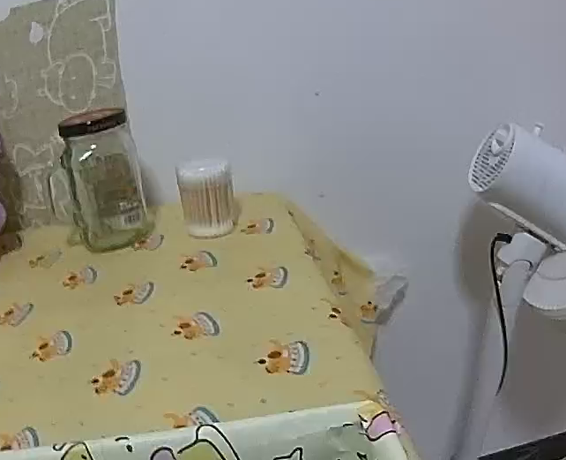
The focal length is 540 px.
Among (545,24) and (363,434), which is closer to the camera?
(363,434)

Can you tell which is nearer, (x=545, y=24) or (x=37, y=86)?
(x=37, y=86)

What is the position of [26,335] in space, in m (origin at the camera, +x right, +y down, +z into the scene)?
(-0.214, 0.081, 0.411)

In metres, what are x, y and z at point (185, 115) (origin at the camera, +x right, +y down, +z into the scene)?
(-0.115, -0.140, 0.639)

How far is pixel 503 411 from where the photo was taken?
3.135 feet

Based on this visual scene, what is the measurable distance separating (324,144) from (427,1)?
0.233 meters

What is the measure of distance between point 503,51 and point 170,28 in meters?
0.436

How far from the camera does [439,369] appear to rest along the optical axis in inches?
34.05

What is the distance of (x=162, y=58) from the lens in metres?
0.610

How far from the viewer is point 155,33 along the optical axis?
1.959ft

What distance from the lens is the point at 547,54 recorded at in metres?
0.693

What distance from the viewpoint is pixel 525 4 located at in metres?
0.659

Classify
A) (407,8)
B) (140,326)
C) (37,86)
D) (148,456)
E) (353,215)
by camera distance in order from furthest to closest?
(353,215) > (407,8) > (37,86) > (140,326) > (148,456)

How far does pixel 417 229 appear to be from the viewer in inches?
29.85

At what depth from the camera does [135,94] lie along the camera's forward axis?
0.618 m

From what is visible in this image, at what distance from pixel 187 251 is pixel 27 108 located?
0.277 m

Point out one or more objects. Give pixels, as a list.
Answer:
- glass jar (107,185)

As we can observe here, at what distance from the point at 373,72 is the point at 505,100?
202 mm
